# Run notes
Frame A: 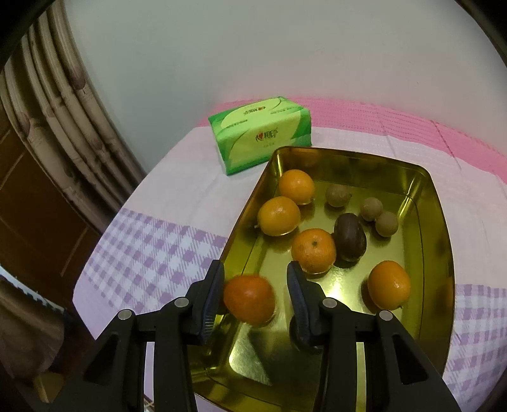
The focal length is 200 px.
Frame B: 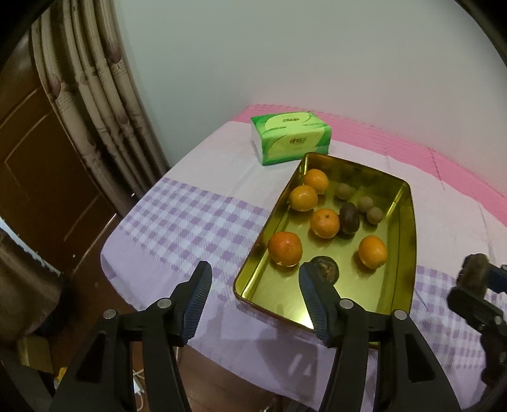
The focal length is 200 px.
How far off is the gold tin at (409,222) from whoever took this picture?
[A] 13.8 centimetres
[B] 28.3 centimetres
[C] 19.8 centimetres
[C] 19.8 centimetres
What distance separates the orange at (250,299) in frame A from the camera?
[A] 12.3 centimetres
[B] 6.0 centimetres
[A] 12.3 centimetres
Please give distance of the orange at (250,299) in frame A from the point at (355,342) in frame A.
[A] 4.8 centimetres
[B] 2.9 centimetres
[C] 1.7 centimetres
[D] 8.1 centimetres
[D] 8.1 centimetres
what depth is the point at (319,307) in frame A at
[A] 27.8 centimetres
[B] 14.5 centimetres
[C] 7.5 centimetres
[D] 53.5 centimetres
[C] 7.5 centimetres
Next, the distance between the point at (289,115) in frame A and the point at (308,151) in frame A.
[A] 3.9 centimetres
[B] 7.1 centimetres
[B] 7.1 centimetres
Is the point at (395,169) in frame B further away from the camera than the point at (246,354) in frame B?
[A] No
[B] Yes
[B] Yes
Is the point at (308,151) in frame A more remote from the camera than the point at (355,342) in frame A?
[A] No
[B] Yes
[B] Yes
